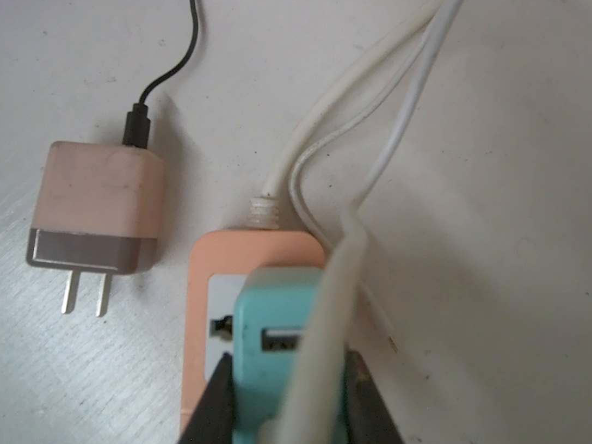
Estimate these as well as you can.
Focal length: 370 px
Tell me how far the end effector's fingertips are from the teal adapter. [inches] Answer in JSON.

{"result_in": 0.6}

